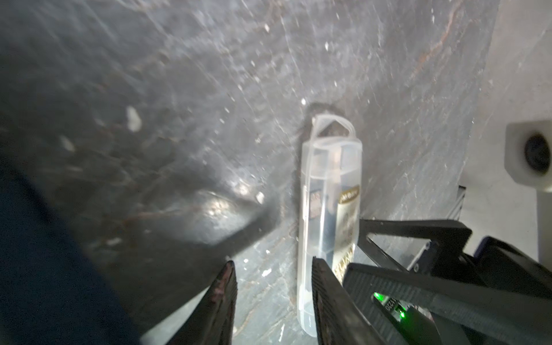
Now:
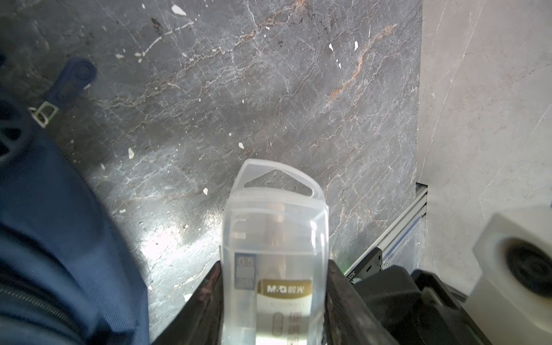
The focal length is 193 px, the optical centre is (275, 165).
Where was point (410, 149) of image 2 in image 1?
[463, 145]
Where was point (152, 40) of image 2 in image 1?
out of view
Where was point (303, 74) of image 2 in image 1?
[398, 20]
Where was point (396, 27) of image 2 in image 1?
out of view
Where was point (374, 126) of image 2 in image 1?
[444, 113]
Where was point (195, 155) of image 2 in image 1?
[250, 135]
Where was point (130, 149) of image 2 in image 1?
[133, 111]
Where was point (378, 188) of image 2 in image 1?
[432, 190]
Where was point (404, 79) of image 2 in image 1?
[476, 56]
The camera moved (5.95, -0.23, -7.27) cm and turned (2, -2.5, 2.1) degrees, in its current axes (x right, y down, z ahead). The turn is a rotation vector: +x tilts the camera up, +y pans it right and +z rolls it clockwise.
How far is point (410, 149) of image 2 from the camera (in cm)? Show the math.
Same point in image 1: (463, 145)
Lens distortion: small
With the camera's turn undone = (463, 145) rotated by (-2, 2.5, -2.1) degrees = (479, 144)
Parallax in x = 479 − 410 = 69 px
Pixels from centre = 479 − 275 = 204 px
Depth = (focal length × move right − pixels from centre × move ahead) / parallax = (193 × 5.95 − 204 × (-7.27)) / 69 = (1148.35 − (-1483.08)) / 69 = 2631.43 / 69 = 38.1 cm
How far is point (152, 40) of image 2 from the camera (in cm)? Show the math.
Same point in image 1: out of view, so can't triangulate
Depth by eye ≈ 13.3 cm
